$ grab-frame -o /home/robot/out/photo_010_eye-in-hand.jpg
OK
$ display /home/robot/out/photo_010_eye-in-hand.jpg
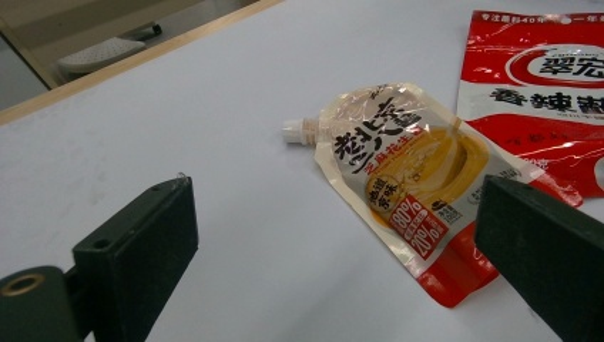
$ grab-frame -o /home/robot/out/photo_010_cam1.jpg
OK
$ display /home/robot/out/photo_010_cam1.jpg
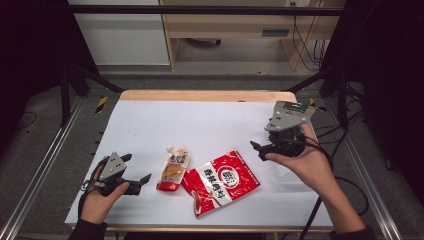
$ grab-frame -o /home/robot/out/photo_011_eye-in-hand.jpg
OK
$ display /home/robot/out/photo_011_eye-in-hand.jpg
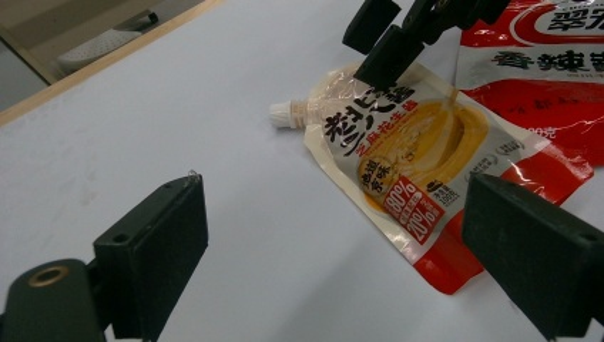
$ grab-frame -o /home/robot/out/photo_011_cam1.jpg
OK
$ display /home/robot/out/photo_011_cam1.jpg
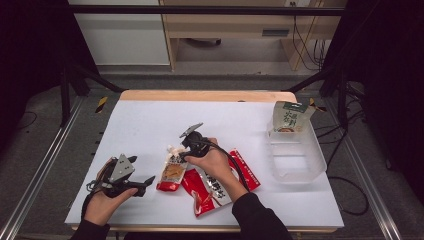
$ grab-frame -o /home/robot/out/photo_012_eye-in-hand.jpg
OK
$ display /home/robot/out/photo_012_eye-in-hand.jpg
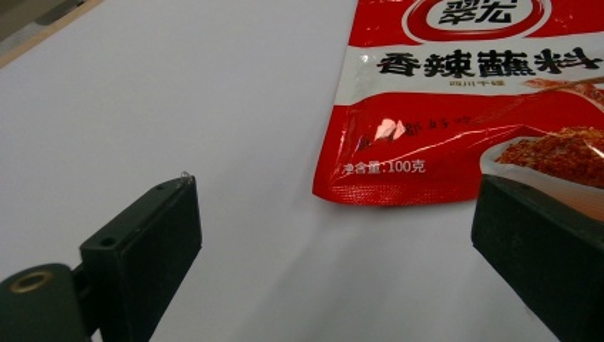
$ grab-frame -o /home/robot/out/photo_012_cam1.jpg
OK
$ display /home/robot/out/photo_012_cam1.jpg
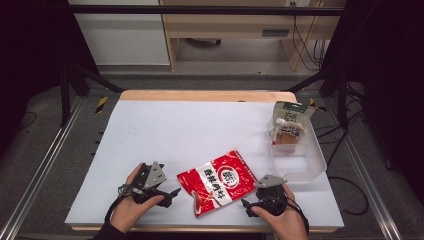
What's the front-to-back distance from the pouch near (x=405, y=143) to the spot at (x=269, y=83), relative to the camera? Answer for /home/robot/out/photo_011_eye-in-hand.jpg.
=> 9.7 centimeters
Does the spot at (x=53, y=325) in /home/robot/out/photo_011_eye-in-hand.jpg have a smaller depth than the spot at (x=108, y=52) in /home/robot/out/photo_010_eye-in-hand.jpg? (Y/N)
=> Y
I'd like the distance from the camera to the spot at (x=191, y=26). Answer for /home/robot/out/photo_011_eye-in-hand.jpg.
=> 37.2 centimeters
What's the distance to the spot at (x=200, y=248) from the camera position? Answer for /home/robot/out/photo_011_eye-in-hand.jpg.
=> 9.3 centimeters
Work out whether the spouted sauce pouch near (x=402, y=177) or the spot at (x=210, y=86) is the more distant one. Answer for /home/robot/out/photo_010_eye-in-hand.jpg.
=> The spot at (x=210, y=86)
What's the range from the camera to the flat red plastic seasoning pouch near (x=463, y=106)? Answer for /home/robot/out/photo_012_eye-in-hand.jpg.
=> 14.8 centimeters
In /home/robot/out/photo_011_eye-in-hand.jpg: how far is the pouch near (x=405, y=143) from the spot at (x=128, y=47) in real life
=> 41.1 centimeters
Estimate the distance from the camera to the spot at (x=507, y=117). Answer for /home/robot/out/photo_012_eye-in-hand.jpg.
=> 13.4 centimeters
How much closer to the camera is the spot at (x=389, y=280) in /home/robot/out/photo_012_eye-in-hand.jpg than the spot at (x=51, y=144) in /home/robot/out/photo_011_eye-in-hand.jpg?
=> 14.8 centimeters
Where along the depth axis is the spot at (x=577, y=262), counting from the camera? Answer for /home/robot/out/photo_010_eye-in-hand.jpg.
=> 6.2 centimeters
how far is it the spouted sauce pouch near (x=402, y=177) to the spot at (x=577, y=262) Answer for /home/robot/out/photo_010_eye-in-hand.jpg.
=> 12.3 centimeters
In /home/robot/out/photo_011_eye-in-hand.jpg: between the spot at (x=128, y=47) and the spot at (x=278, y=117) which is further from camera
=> The spot at (x=128, y=47)
